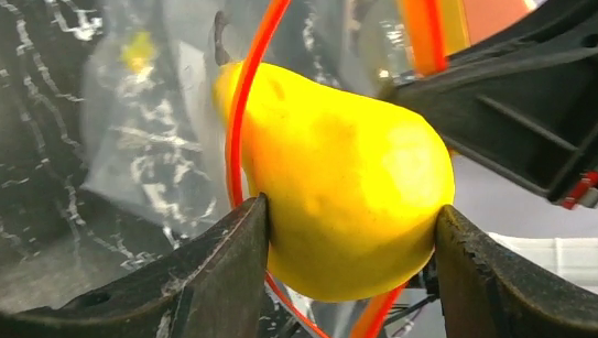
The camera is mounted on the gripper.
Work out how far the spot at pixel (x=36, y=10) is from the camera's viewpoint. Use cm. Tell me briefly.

The z-distance from the camera to the spot at pixel (x=36, y=10) is 33.6 cm.

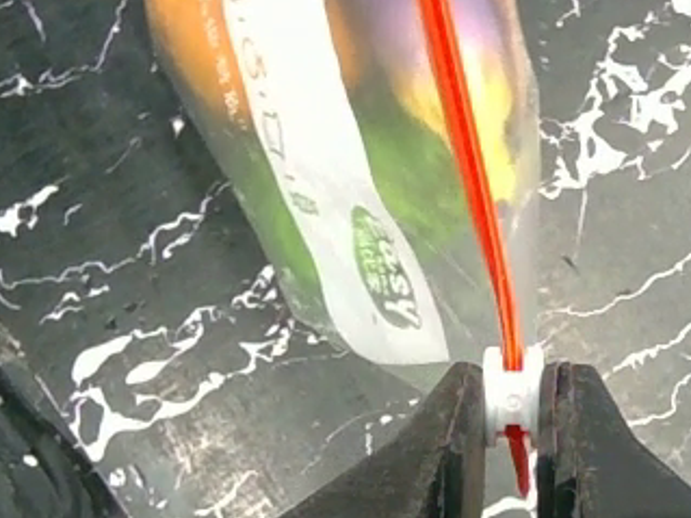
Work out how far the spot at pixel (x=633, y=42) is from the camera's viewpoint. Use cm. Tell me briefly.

The z-distance from the camera to the spot at pixel (x=633, y=42) is 40.0 cm.

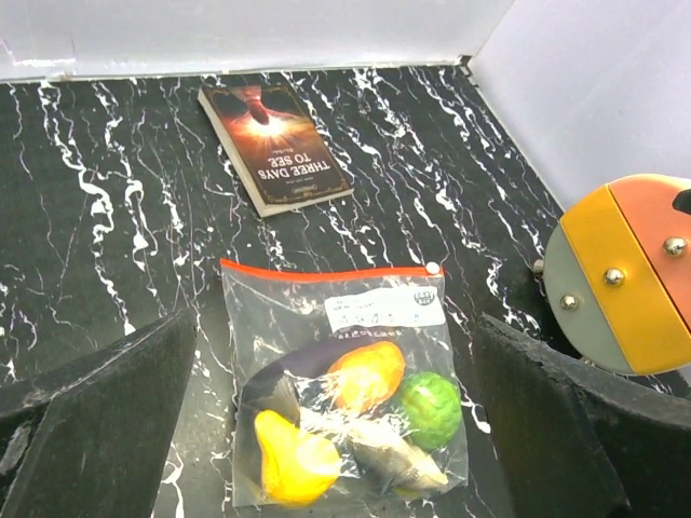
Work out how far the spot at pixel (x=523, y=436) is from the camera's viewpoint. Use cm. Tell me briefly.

The z-distance from the camera to the spot at pixel (x=523, y=436) is 10.7 cm.

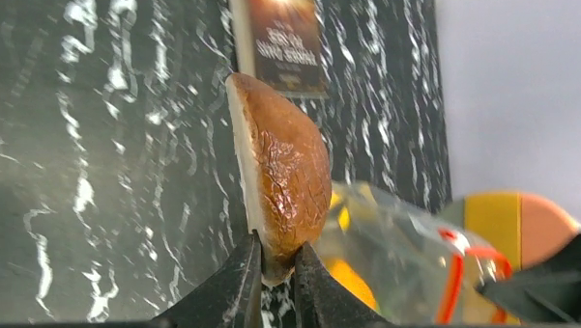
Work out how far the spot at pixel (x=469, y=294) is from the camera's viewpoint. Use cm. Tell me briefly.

The z-distance from the camera to the spot at pixel (x=469, y=294) is 35.0 cm.

